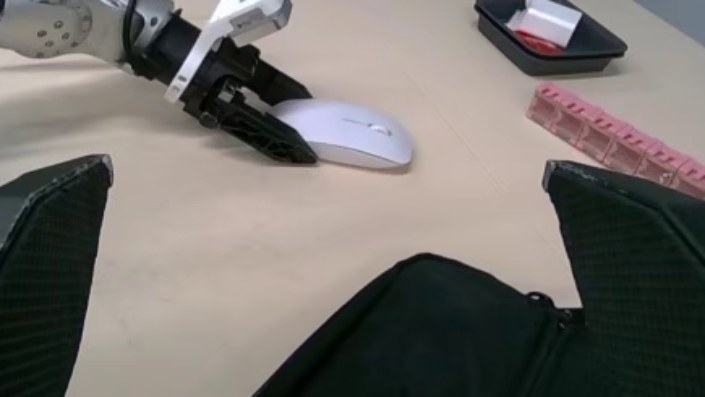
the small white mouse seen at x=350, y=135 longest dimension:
0.10 meters
